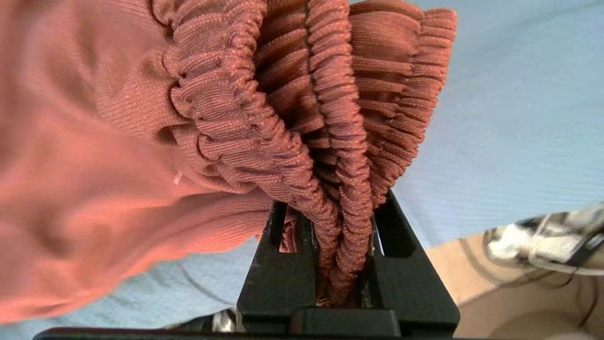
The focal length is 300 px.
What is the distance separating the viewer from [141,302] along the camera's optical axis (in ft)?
0.921

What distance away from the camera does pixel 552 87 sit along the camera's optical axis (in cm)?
16.9

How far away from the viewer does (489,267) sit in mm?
928

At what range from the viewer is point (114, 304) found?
27.9 cm

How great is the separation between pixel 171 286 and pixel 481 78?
0.291 metres

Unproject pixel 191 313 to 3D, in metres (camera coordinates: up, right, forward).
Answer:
(-0.139, -0.109, 0.295)

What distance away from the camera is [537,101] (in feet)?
0.566

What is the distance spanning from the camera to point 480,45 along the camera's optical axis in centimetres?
16.8

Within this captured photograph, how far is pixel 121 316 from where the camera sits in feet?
0.945

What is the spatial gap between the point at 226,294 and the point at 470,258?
2.887 feet

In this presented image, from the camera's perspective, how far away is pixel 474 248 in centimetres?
91.4

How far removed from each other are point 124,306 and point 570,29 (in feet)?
1.272

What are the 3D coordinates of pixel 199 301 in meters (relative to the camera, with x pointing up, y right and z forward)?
(-0.124, -0.099, 0.288)

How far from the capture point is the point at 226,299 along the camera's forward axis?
291mm

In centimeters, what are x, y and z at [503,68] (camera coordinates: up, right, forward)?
(5.7, 11.2, 16.9)
